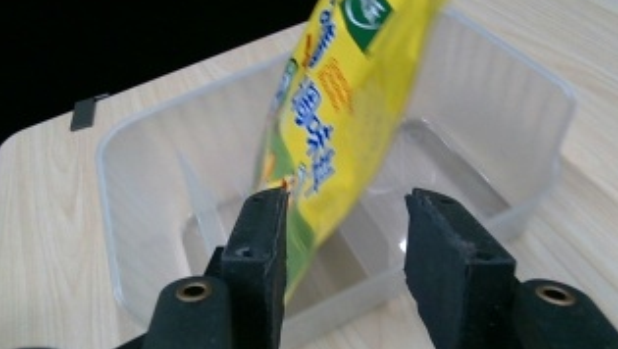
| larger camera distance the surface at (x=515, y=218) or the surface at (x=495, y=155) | the surface at (x=495, y=155) |
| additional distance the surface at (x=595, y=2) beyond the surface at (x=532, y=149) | 17 centimetres |
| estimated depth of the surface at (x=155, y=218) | 28 centimetres |
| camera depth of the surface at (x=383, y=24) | 15 centimetres |
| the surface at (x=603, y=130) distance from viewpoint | 31 centimetres |
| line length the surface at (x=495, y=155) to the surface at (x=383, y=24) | 17 centimetres |
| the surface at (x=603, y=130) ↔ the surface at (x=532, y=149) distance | 11 centimetres |
